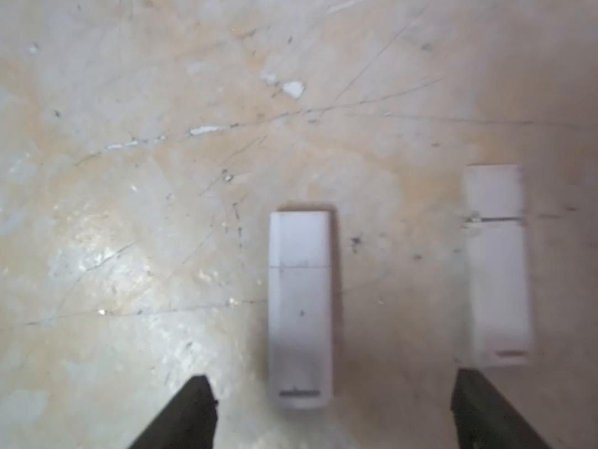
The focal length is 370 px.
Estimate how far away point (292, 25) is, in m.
0.129
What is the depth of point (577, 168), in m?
0.129
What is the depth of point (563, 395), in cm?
12.4
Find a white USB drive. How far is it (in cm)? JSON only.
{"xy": [301, 309], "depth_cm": 12.1}
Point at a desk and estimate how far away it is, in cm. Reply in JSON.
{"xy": [25, 211], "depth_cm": 12.3}
